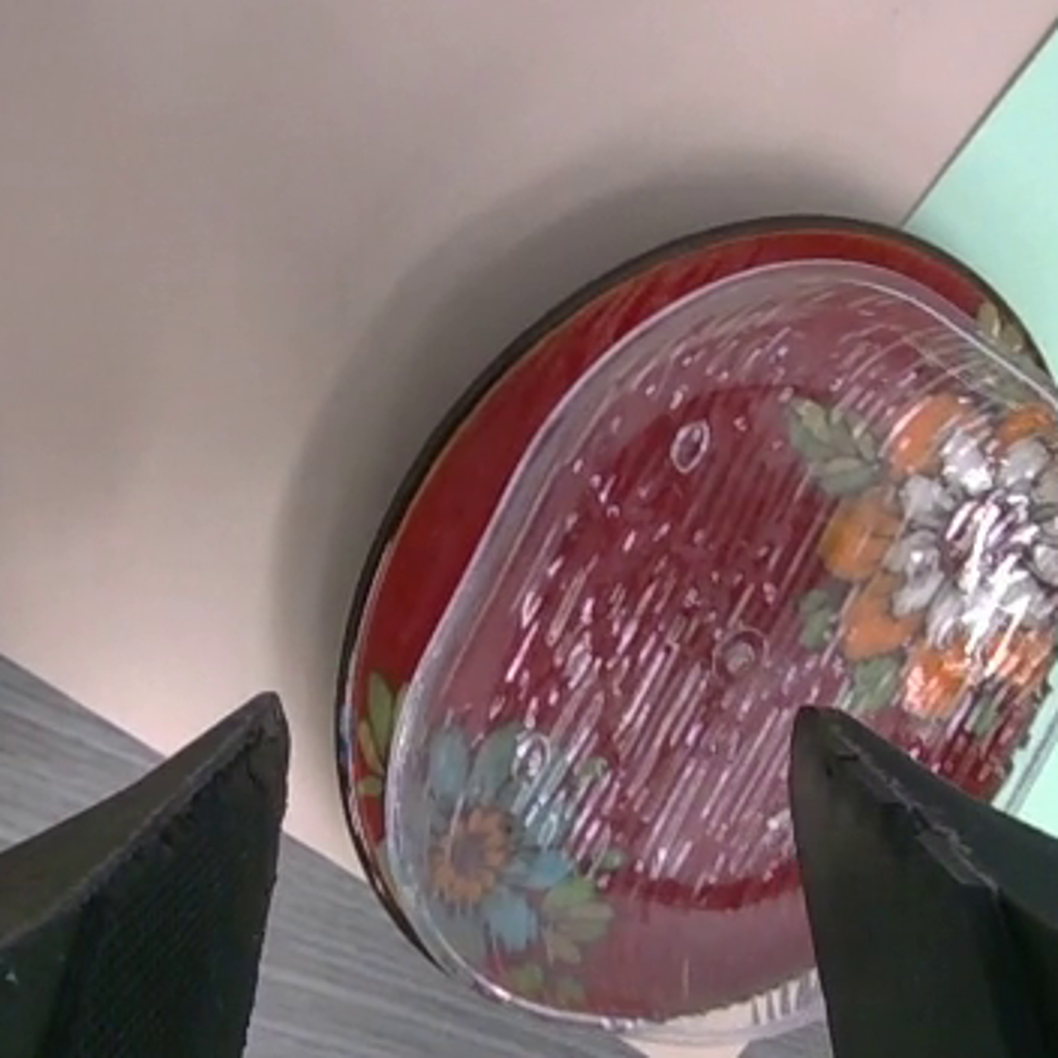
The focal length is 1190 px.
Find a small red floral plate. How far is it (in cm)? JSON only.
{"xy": [569, 918], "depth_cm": 22.8}
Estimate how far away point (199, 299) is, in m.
0.17
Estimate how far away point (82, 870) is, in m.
0.09
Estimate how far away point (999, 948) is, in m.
0.08
